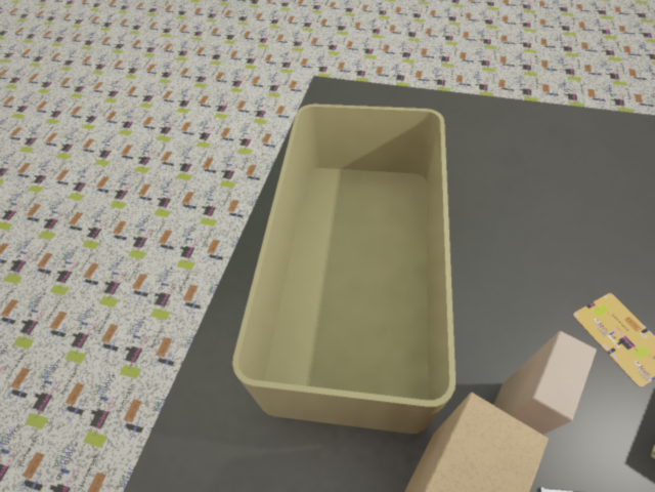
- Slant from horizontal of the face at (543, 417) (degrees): 90 degrees
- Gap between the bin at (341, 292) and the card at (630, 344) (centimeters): 14.8cm
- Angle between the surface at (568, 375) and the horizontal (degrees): 0 degrees
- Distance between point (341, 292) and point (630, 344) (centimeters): 29.7cm
